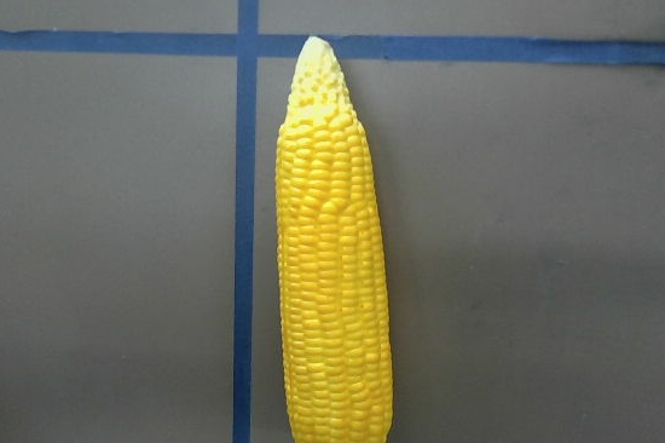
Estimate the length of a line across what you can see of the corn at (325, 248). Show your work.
Actual size ≈ 4.5 cm
Edge pixels: (277, 251), (381, 246)
Apparent size = √((381 - 277)² + (251 - 246)²) = 104 px
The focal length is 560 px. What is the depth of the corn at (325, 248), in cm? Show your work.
Depth = focal length × actual size / apparent size = 560 × 4.5 / 104 = 24.2 cm
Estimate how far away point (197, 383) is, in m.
0.304
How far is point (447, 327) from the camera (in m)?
0.271
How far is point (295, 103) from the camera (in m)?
0.230
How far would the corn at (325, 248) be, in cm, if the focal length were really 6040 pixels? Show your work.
Depth = focal length × actual size / apparent size = 6040 × 4.5 / 104 = 261.3 cm
